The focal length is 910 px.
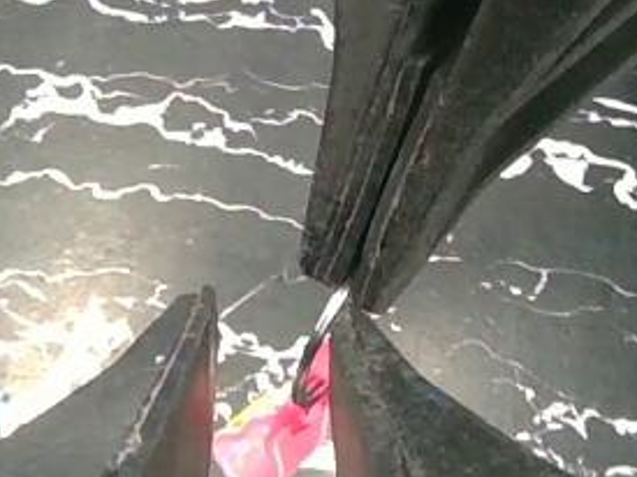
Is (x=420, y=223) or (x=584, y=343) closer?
(x=420, y=223)

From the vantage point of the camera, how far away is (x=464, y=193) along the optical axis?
0.136m

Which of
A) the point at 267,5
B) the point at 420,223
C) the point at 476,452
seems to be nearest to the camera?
the point at 476,452

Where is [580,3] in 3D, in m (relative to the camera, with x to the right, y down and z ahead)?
(0.029, -0.027, 0.103)

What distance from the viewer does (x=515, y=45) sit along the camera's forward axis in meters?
0.109

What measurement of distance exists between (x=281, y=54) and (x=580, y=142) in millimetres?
147

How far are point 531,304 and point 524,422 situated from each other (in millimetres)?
51

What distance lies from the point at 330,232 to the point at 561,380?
271 millimetres

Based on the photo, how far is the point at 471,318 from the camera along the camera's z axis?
388 millimetres

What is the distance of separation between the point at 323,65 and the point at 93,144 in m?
0.112

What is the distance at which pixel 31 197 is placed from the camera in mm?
366

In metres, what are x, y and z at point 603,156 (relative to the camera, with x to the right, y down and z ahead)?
(0.134, -0.039, 0.434)

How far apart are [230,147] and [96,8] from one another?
91 mm

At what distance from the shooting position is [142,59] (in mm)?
402

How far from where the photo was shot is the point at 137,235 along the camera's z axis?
37.0 centimetres

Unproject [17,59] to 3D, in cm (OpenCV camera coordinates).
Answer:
(-13.2, -7.9, 38.9)

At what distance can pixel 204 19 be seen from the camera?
417 millimetres

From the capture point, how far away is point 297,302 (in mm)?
374

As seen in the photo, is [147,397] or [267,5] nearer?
[147,397]

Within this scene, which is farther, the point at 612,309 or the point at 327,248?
the point at 612,309

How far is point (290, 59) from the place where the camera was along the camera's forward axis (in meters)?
0.419

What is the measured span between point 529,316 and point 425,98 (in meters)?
0.285

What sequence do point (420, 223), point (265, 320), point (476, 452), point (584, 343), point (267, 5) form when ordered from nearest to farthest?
point (476, 452)
point (420, 223)
point (265, 320)
point (584, 343)
point (267, 5)
